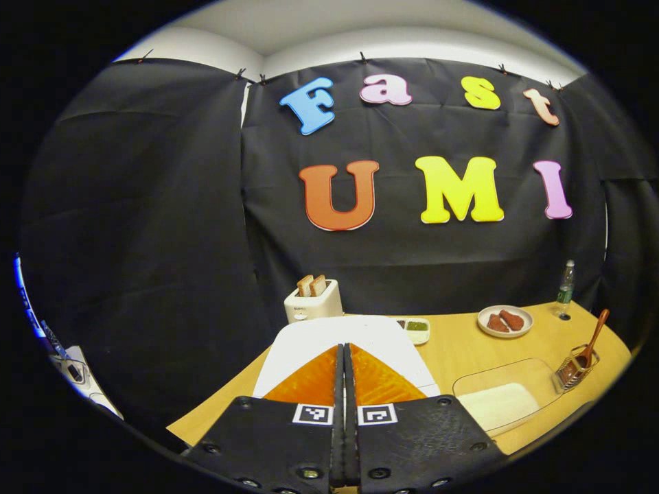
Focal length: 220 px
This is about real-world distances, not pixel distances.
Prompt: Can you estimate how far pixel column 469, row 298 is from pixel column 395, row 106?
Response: 94.8 cm.

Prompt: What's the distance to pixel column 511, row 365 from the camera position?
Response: 30.5 cm.

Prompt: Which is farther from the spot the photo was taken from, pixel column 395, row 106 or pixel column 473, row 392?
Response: Pixel column 395, row 106.

